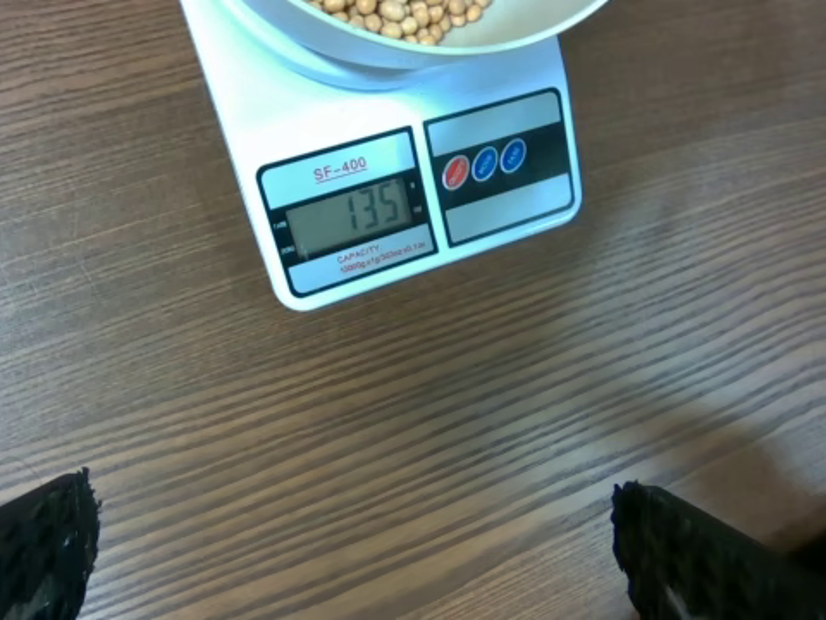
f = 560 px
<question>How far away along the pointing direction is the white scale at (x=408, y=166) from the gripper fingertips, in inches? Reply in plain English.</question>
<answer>Ignoring sideways offset, the white scale at (x=408, y=166) is ahead of the fingertips along the gripper's pointing direction by 7 inches.</answer>
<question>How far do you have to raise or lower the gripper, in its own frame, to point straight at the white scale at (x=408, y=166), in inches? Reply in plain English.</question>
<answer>The gripper's vertical error to the white scale at (x=408, y=166), expressed in its own frame, is 1 inch up.</answer>
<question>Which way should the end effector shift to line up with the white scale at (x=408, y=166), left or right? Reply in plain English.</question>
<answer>To grasp the white scale at (x=408, y=166), the jaws have to slide right.</answer>
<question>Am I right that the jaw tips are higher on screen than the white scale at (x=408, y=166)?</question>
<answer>No.</answer>
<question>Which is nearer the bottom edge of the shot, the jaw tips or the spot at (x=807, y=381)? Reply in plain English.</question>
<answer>The jaw tips are nearer the bottom of the shot than the spot at (x=807, y=381).</answer>
